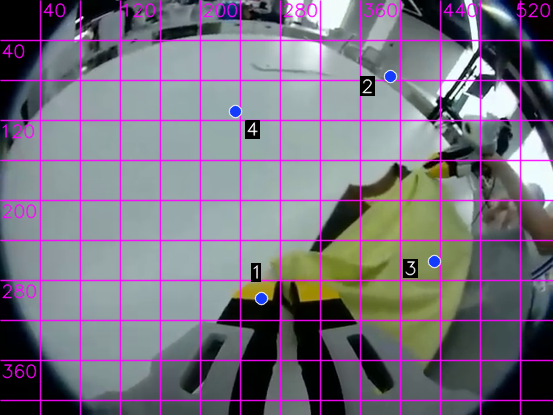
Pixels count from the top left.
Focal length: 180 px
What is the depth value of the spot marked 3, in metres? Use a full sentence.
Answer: The camera sees the spot marked 3 at a depth of 0.162 metres.
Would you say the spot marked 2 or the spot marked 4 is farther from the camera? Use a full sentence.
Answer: From the camera's viewpoint, the farther of the spot marked 2 and the spot marked 4 is the spot marked 2.
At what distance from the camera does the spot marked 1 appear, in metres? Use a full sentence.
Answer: Along the camera's viewing axis, the spot marked 1 is 0.088 metres out.
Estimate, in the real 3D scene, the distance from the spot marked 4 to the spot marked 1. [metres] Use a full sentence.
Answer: The distance separating the spot marked 4 and the spot marked 1 is roughly 0.229 metres.
